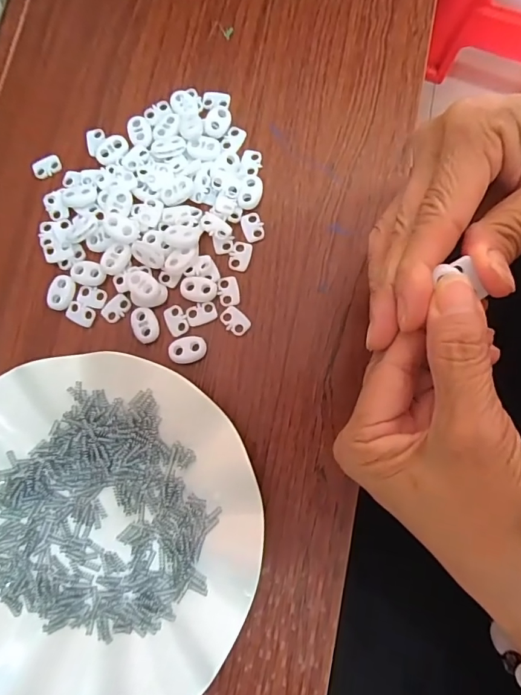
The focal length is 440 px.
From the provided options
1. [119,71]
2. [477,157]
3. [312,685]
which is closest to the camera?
[477,157]

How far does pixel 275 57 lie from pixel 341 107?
0.060m

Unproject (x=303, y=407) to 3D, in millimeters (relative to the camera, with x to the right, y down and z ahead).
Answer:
(25, 35, 258)

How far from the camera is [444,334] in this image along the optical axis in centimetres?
16.1

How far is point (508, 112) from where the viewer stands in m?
0.165

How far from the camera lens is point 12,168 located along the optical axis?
29.8 centimetres

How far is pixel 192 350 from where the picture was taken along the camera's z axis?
265 mm

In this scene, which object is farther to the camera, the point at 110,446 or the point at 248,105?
the point at 248,105

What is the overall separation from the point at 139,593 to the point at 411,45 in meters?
0.380

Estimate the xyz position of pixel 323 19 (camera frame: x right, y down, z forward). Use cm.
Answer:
(4.4, -22.6, 30.3)

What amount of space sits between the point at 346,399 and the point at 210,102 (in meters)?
0.216

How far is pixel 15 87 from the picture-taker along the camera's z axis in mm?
311

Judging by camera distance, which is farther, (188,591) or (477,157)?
(188,591)

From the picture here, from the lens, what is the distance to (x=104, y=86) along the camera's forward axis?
12.18 inches

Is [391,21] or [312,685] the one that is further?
[391,21]

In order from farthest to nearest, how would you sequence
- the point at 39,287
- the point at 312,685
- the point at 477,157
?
1. the point at 39,287
2. the point at 312,685
3. the point at 477,157

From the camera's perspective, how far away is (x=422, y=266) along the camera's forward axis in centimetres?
16.8

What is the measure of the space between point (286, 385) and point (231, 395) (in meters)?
0.034

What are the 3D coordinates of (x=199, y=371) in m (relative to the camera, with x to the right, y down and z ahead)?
(-0.037, 0.015, 0.266)

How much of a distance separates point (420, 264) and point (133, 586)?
0.727ft

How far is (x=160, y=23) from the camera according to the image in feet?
1.022

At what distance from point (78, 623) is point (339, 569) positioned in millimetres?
145

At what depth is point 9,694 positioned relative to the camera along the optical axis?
224 millimetres
